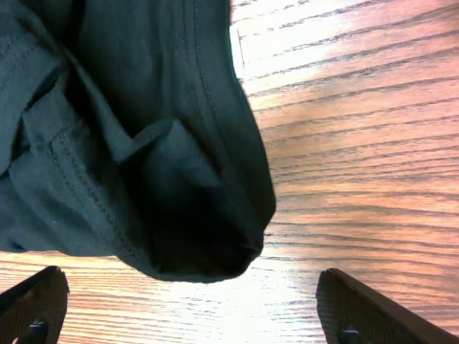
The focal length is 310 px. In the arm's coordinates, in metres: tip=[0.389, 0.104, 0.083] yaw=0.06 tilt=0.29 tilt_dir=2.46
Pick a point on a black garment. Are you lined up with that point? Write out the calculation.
Black garment: at (76, 148)
Where the gripper would land: (222, 201)
Offset right in the image ≈ -0.066 m
Offset up in the image ≈ 0.031 m
Image right, in the arm's axes = (cos(yaw), sin(yaw)) = (cos(0.06), sin(0.06)) = (0.998, 0.060)
Image up, in the arm's axes = (-sin(yaw), cos(yaw)) = (-0.060, 0.998)
Move = offset right · image right + offset up · image up = -0.066 · (0.998, 0.060) + 0.031 · (-0.060, 0.998) = (-0.068, 0.027) m
Goal = tip + move = (0.389, 0.104) + (-0.068, 0.027) = (0.321, 0.131) m
Length of the move = √((-0.068)² + 0.027²) = 0.073 m
Lined up (within 0.02 m)? 0.073 ≥ 0.02, so no
